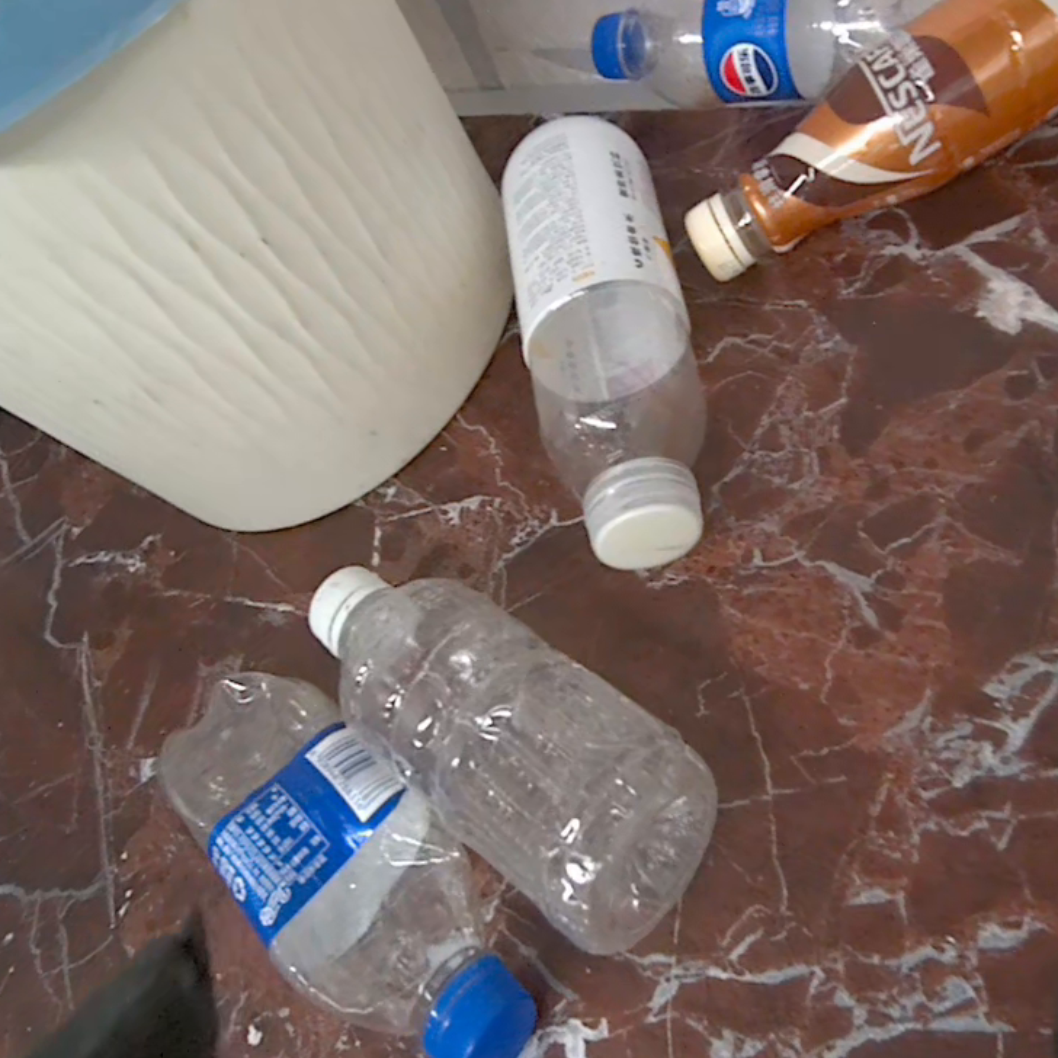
> To move the view from the white-labelled bottle at (595, 273) over to the blue-capped bottle at (789, 19), should the camera pan left or right?
[A] right
[B] left
[A]
> If I put my fingers on the left side of the white-labelled bottle at (595, 273), from the camera's view, are they between the white-labelled bottle at (595, 273) and the blue-capped bottle at (789, 19)?
[A] no
[B] yes
[A]
